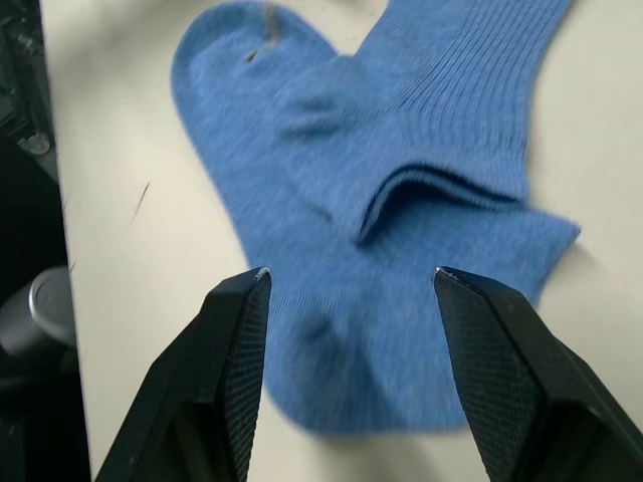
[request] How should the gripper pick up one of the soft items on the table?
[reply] Pinch a raised fold and lift gently.
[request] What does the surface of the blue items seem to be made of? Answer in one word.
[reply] Fabric
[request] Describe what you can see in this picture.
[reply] Blue knitted socks lie on a pale, cream-colored surface, one overlapping the other. Two black gripper fingers with textured inner faces reach in from the bottom edge. Some dark equipment is visible along the left side.
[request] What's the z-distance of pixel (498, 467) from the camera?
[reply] It's roughly 69 mm from the lens.
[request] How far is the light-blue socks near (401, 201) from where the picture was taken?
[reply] 132 mm.
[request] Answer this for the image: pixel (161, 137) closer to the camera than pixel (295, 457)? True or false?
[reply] False.
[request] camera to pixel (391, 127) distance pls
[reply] I'd estimate 148 mm.
